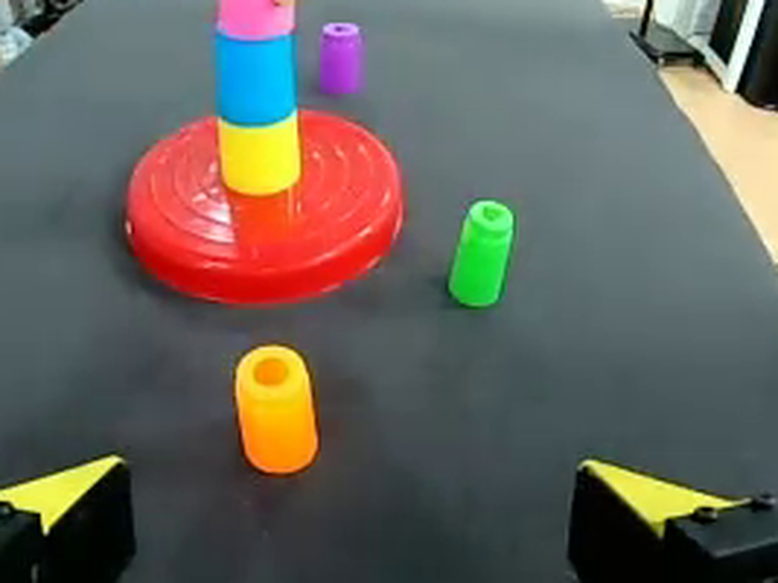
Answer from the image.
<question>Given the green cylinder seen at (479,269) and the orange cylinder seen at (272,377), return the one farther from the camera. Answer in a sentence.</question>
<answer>Of the green cylinder seen at (479,269) and the orange cylinder seen at (272,377), the one farther from the camera is the green cylinder.</answer>
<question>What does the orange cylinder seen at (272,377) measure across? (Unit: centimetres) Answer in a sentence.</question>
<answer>The estimated width of the orange cylinder seen at (272,377) is 2.8 cm.</answer>
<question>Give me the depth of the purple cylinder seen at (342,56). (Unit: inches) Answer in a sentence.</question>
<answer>The purple cylinder seen at (342,56) lies at roughly 19.0 in from the camera.</answer>
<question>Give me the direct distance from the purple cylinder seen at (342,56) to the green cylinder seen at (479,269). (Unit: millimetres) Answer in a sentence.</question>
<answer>The purple cylinder seen at (342,56) and the green cylinder seen at (479,269) are 249 mm apart.</answer>
